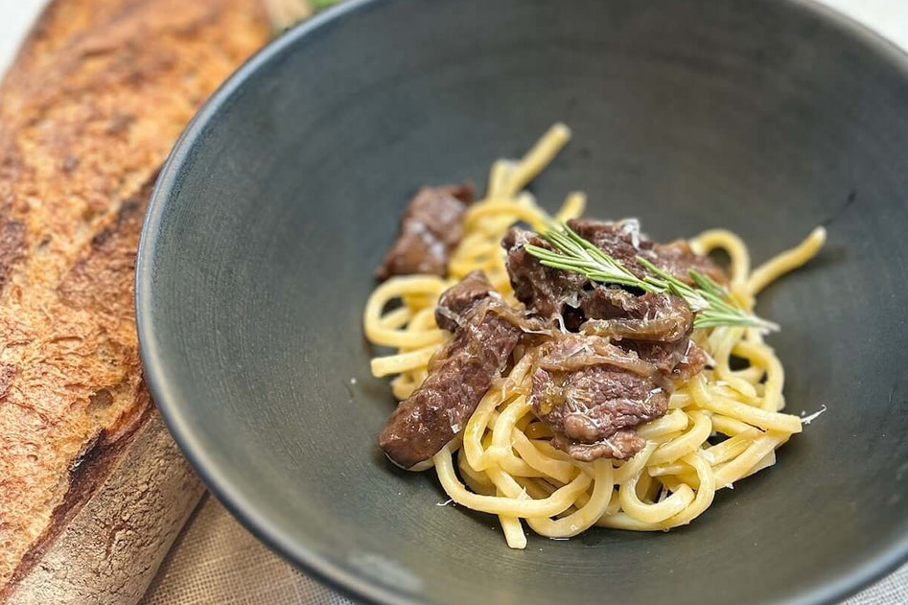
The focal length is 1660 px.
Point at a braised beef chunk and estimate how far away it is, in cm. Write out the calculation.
Pixel: (452, 387)
Edge pixels: (395, 462), (504, 314)
Apparent size = sqrt((504 - 395)^2 + (462 - 314)^2) = 184 px
Real size ≈ 4.9 cm
Depth = focal length * real size / apparent size = 1660 * 4.9 / 184 = 44.2 cm
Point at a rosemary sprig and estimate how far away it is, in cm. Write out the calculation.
Pixel: (643, 280)
Edge pixels: (530, 244), (776, 329)
Apparent size = sqrt((776 - 530)^2 + (329 - 244)^2) = 260 px
Real size ≈ 6.9 cm
Depth = focal length * real size / apparent size = 1660 * 6.9 / 260 = 44.1 cm
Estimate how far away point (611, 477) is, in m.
0.434
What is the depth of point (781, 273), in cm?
49.3
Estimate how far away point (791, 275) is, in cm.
49.2
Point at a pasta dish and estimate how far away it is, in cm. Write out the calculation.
Pixel: (576, 359)
Edge pixels: (374, 293), (797, 431)
Apparent size = sqrt((797 - 374)^2 + (431 - 293)^2) = 445 px
Real size ≈ 11.9 cm
Depth = focal length * real size / apparent size = 1660 * 11.9 / 445 = 44.4 cm
